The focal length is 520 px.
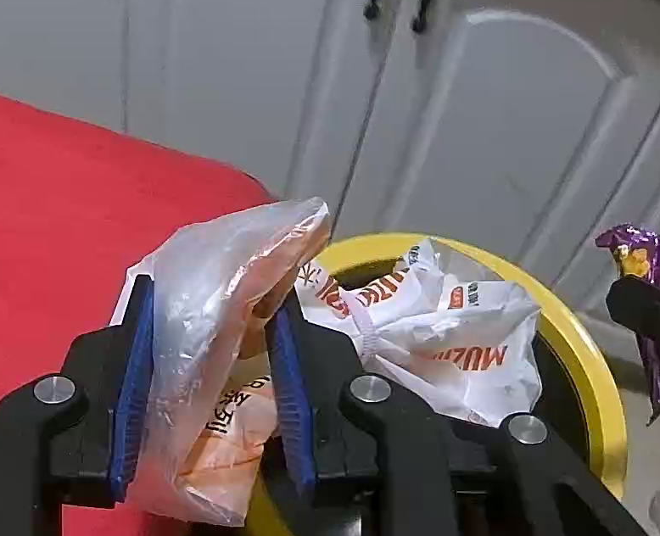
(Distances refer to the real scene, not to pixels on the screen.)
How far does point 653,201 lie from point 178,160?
710 mm

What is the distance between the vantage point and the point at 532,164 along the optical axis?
27.65 inches

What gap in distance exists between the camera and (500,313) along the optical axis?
7.12 inches

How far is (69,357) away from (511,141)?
69.8 centimetres

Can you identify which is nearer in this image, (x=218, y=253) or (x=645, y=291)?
(x=218, y=253)

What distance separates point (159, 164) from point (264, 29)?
1.491 ft

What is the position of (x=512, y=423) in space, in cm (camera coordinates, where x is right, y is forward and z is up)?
(3.1, 8.1, -2.6)

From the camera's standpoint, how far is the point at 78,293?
21.3cm

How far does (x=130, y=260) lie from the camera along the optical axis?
234 millimetres

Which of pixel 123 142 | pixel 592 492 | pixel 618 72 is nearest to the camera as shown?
pixel 592 492

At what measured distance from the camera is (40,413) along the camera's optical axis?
6.9 centimetres

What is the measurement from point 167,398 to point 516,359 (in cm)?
12.8

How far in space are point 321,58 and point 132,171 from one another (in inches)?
18.49

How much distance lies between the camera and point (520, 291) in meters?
0.190

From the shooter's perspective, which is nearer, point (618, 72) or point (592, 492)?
point (592, 492)

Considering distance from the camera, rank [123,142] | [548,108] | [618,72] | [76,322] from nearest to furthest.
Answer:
[76,322]
[123,142]
[618,72]
[548,108]

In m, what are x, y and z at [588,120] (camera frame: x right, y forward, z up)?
(0.362, 0.633, 0.178)

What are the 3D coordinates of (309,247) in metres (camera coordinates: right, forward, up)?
(-0.005, 0.115, 0.005)

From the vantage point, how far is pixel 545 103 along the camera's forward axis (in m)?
0.634

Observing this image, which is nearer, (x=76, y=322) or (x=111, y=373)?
(x=111, y=373)

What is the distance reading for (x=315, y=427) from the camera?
3.13 inches

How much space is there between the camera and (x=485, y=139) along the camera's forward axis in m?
0.696

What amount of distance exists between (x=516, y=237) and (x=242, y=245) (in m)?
0.758
